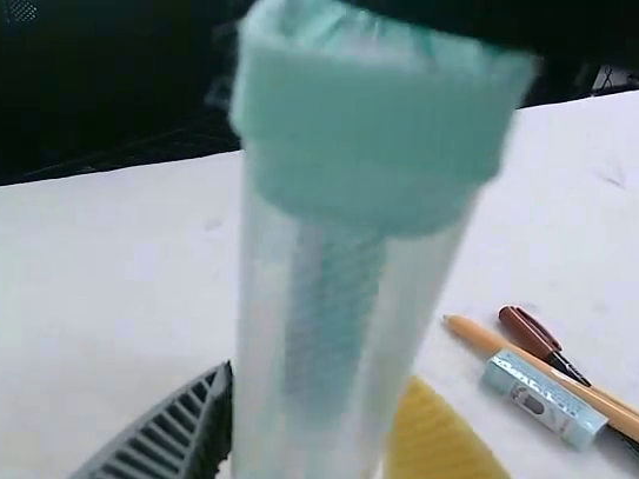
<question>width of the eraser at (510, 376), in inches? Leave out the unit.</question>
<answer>0.9</answer>
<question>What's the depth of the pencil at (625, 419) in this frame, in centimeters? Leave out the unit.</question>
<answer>27.0</answer>
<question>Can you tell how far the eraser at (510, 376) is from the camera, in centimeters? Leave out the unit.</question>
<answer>29.3</answer>
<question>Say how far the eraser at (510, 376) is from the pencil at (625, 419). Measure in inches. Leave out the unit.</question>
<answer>2.2</answer>
